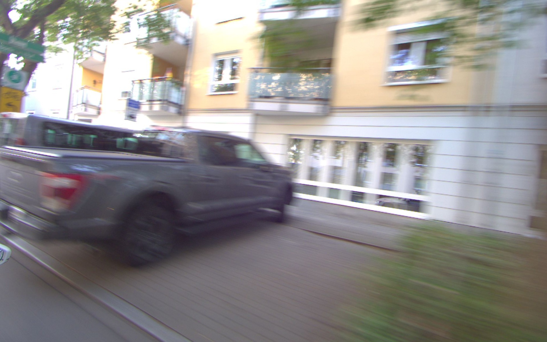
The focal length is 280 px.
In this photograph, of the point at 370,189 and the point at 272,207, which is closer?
the point at 272,207

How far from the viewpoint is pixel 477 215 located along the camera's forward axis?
266 inches

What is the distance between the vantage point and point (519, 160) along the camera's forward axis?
21.0 feet

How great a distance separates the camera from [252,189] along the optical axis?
5644mm

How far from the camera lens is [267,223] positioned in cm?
678

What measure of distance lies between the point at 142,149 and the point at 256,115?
561 cm

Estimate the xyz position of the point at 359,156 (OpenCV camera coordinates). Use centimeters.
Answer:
(277, -70, 916)

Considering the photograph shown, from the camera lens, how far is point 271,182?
619 cm

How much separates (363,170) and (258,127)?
4.00m

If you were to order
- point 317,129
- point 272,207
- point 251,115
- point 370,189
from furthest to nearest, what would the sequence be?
point 251,115, point 317,129, point 370,189, point 272,207

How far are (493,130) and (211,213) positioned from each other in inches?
266

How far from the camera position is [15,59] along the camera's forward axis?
759 cm

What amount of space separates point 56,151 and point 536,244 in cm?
491

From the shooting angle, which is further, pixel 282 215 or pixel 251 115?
pixel 251 115

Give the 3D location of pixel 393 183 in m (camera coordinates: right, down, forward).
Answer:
(3.34, 0.12, 7.91)

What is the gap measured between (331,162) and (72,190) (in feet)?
23.4

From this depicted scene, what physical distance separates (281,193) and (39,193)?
4.62 metres

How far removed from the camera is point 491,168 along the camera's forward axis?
6533 mm

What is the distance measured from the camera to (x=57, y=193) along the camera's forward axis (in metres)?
2.88

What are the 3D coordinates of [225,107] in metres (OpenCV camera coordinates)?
(-1.92, -2.68, 11.02)

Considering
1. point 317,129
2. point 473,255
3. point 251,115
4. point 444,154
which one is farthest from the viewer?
point 251,115

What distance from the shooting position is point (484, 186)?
6701mm

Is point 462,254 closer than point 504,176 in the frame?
Yes
